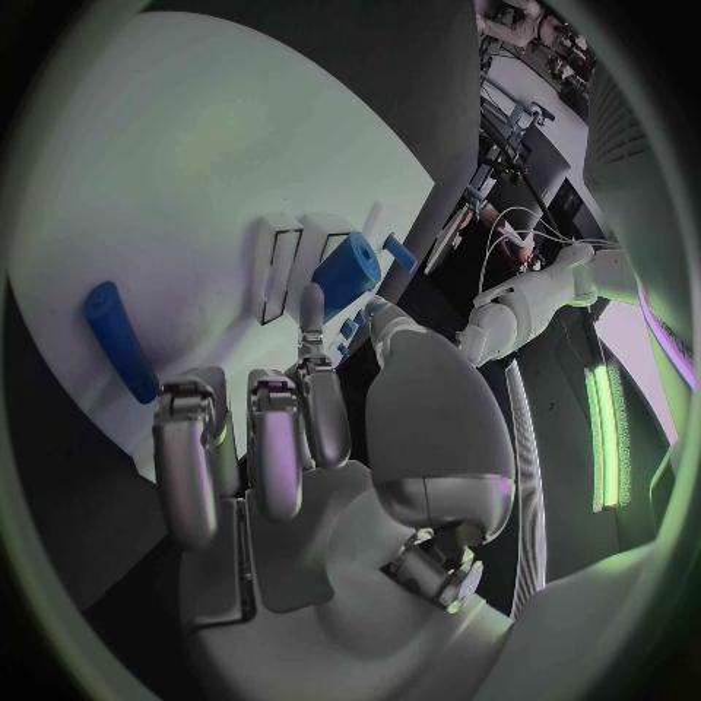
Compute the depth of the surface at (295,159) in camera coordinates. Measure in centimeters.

~8.0 cm

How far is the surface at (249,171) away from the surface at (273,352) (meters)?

~0.139 m

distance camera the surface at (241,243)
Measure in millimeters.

~87 mm

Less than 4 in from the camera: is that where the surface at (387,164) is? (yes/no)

no

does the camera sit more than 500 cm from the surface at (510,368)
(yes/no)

no

